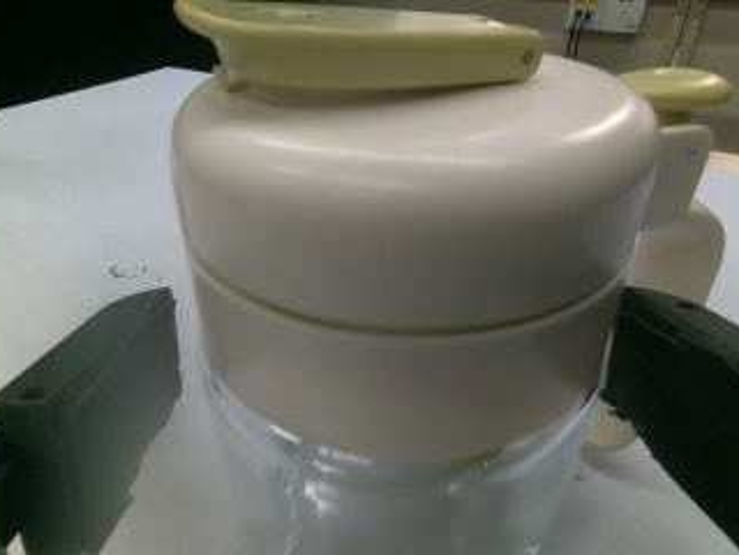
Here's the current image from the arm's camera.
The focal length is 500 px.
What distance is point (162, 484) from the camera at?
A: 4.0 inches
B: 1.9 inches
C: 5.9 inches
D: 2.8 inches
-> C
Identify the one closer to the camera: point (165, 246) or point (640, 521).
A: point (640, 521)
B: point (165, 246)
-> A
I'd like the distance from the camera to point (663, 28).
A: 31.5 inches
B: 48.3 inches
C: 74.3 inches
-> B
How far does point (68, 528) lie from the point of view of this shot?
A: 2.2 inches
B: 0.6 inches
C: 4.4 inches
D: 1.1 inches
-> A
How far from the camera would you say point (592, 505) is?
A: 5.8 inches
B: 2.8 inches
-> A
